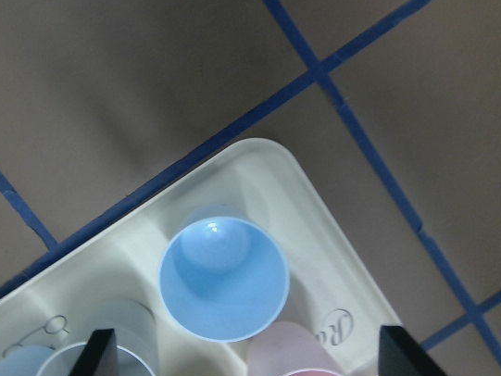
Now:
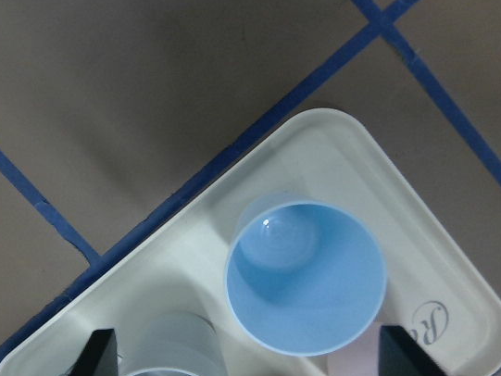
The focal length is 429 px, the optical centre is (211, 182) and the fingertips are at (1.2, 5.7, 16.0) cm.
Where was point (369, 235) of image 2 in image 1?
[280, 253]
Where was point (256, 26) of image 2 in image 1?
[213, 61]
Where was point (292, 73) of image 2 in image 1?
[239, 105]
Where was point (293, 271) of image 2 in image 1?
[224, 273]
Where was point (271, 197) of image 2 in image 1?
[210, 209]
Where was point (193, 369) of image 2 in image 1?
[130, 348]
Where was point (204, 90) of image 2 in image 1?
[163, 110]
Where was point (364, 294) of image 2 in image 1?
[270, 297]
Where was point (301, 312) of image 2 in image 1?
[222, 307]
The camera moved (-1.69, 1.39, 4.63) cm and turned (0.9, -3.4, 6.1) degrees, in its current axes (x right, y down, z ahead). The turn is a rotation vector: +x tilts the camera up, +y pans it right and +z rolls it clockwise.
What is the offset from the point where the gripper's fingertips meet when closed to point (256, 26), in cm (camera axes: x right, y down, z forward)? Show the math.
Same point in image 1: (213, 61)
Lens distortion: small
With the camera's turn undone = (213, 61) rotated by (-0.9, 3.4, -6.1) degrees = (226, 67)
Disparity in y = 67 − 26 = 41 px
Pixels from centre = 67 − 182 = -115 px
Depth = (focal length × move down − pixels from centre × move ahead) / disparity = (429 × 1.39 − (-115) × 4.63) / 41 = (596.31 − (-532.45)) / 41 = 1128.76 / 41 = 27.5 cm
Right of the camera = (x − centre x) × depth / focal length = (256 − 211) × 27.5 / 429 = 2.9 cm
Down from the camera = (y − centre y) × depth / focal length = (26 − 182) × 27.5 / 429 = -10.0 cm
From the fingertips = (right, down, depth) − fingertips = (2.9, -10.0, 27.5) − (1.2, 5.7, 16.0) = (1.7, -15.7, 11.5) cm
Would closing now pinch that exact spot? no
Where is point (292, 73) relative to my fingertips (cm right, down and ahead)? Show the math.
Same point in image 1: (239, 105)
Lens distortion: small
With the camera's turn undone = (239, 105) rotated by (-0.9, 3.4, -6.1) degrees = (257, 108)
Disparity in x = 257 − 292 = -35 px
Pixels from centre = 257 − 211 = 46 px
Depth = (focal length × move right − pixels from centre × move ahead) / disparity = (429 × (-1.69) − 46 × 4.63) / (-35) = (-725.01 − 212.98) / (-35) = -937.99 / (-35) = 26.8 cm
Right of the camera = (x − centre x) × depth / focal length = (292 − 211) × 26.8 / 429 = 5.1 cm
Down from the camera = (y − centre y) × depth / focal length = (73 − 182) × 26.8 / 429 = -6.8 cm
From the fingertips = (right, down, depth) − fingertips = (5.1, -6.8, 26.8) − (1.2, 5.7, 16.0) = (3.9, -12.5, 10.8) cm
Would closing now pinch that exact spot? no
